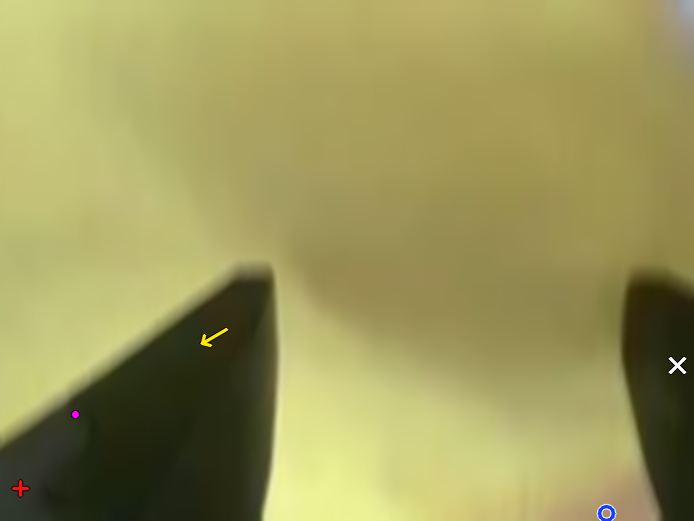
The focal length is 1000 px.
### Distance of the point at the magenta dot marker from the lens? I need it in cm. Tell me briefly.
7.7 cm, roughly.

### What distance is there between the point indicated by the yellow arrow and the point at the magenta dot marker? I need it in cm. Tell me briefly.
Looks like 1.8 cm.

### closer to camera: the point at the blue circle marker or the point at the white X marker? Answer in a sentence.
The point at the white X marker is closest.

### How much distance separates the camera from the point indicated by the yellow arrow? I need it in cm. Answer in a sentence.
I'd say 9.3 cm.

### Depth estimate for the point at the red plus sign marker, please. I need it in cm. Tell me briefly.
6.6 cm, roughly.

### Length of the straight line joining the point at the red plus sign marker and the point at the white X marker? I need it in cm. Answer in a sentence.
My estimate is 5.6 cm.

